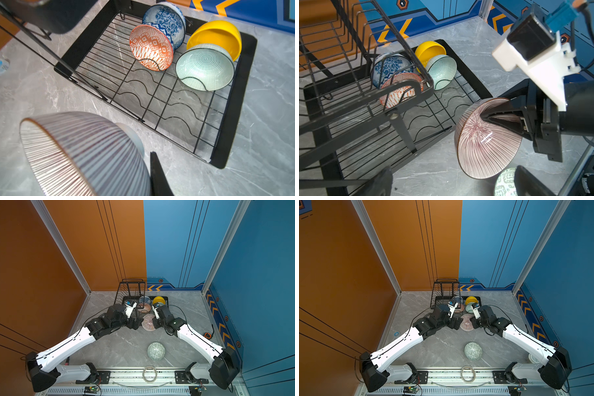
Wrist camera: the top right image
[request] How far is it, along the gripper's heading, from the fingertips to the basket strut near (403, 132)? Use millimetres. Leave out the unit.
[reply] 76
